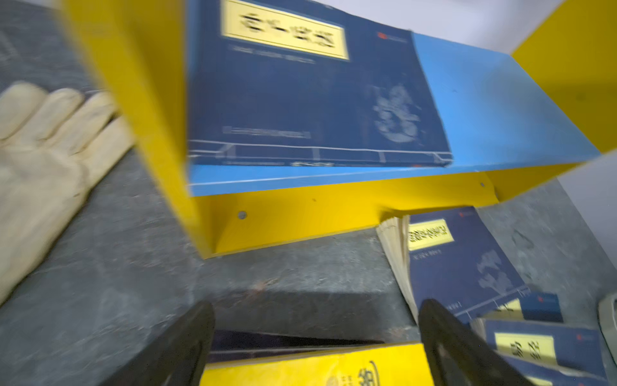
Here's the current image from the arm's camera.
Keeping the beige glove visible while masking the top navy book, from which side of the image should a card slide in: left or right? right
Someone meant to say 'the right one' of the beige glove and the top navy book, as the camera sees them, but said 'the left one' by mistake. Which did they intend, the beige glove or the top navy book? the top navy book
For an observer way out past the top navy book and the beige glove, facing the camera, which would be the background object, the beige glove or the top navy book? the top navy book
